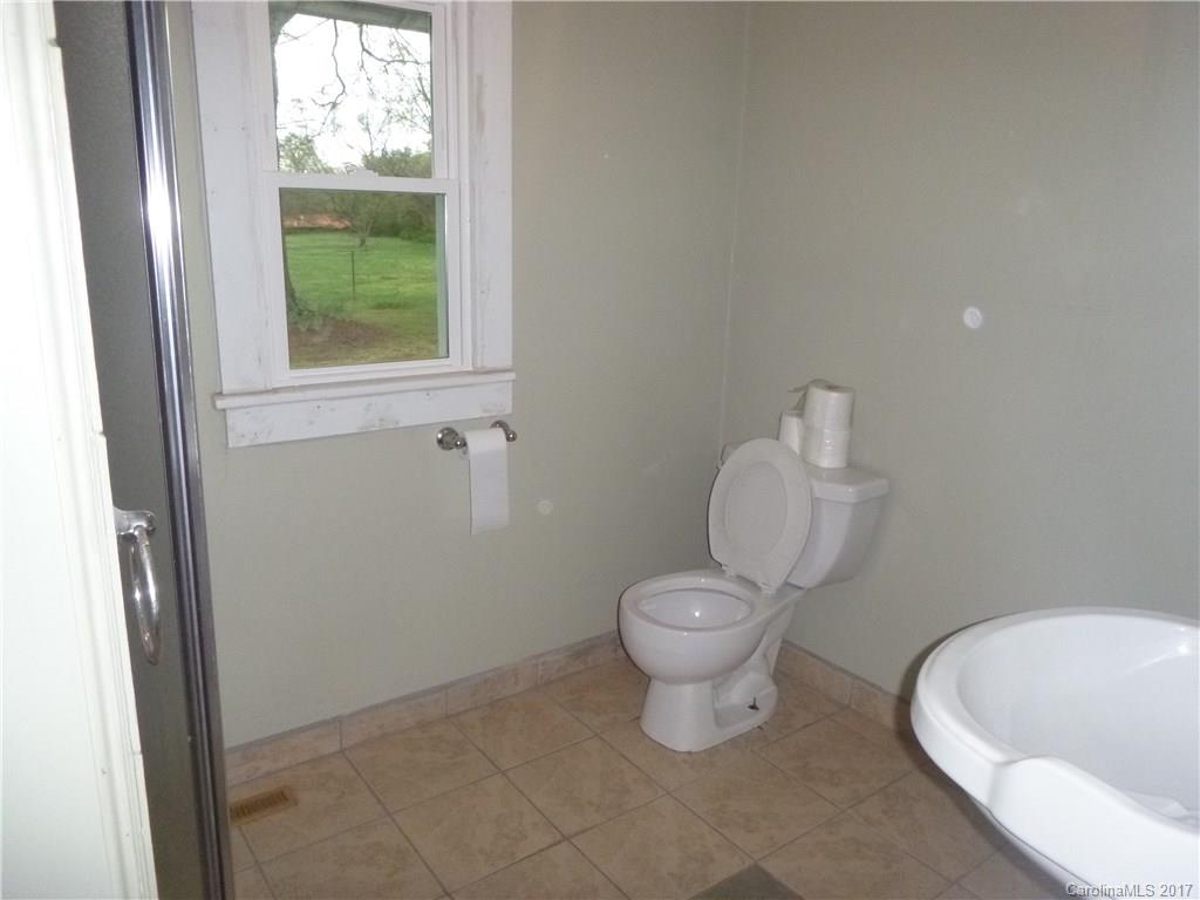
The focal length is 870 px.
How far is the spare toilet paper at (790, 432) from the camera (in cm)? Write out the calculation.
Edges: (794, 409), (792, 450)
True span: about 12.3 cm
Apparent span = sqrt((794 - 792)^2 + (450 - 409)^2) = 41 px
Distance = focal length * true span / apparent span = 870 * 12.3 / 41 = 261.0 cm
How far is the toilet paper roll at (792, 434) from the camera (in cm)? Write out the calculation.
Edges: (795, 409), (793, 450)
True span: about 12.3 cm
Apparent span = sqrt((795 - 793)^2 + (450 - 409)^2) = 41 px
Distance = focal length * true span / apparent span = 870 * 12.3 / 41 = 261.0 cm
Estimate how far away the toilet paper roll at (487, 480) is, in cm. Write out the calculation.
Edges: (485, 428), (493, 530)
True span: about 27.8 cm
Apparent span = sqrt((493 - 485)^2 + (530 - 428)^2) = 102 px
Distance = focal length * true span / apparent span = 870 * 27.8 / 102 = 237.1 cm
